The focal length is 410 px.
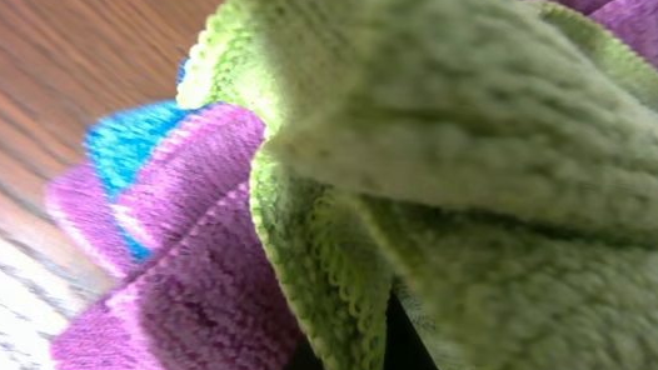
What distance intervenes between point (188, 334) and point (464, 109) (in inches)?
3.37

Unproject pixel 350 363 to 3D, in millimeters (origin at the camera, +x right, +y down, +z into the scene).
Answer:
(4, 29, 66)

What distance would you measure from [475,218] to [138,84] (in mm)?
152

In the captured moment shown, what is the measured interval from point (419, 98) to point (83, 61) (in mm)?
156

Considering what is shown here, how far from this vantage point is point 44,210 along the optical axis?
16.1 cm

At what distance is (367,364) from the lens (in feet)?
0.219

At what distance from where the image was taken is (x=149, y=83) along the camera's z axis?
0.169 m

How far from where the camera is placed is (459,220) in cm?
6.3

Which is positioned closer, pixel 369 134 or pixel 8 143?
pixel 369 134

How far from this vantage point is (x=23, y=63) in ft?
0.515

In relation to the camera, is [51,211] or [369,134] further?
[51,211]

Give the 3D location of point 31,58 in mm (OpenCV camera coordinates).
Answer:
(-111, -48, 158)

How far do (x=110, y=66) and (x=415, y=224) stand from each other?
152 mm

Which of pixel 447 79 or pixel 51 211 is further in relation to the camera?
pixel 51 211

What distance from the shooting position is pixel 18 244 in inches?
6.28

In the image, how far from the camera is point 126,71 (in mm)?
167

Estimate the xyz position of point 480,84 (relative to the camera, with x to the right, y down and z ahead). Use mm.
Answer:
(21, -14, 54)

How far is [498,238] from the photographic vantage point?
0.062 m

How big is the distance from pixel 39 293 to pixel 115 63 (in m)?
0.093

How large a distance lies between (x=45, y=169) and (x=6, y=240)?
2.9 cm

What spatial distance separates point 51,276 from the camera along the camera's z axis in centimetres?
16.3
